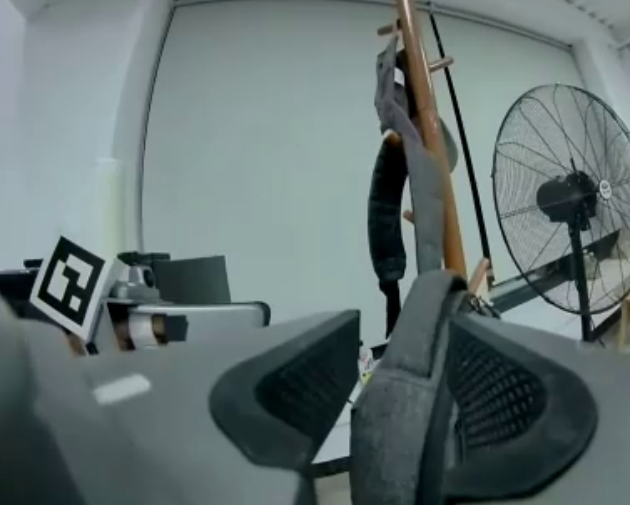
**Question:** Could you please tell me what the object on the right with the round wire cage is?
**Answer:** A fan

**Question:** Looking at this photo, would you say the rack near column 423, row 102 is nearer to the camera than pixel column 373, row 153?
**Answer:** yep

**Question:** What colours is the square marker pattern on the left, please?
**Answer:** Black and white

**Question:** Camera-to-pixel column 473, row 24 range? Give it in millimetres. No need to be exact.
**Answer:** 1132 millimetres

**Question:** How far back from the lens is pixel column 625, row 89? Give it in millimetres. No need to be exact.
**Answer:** 898 millimetres

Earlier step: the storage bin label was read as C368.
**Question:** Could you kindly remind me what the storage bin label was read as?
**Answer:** C368

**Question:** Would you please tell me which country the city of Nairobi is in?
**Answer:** Kenya

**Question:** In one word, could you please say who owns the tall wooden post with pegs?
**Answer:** Unknown

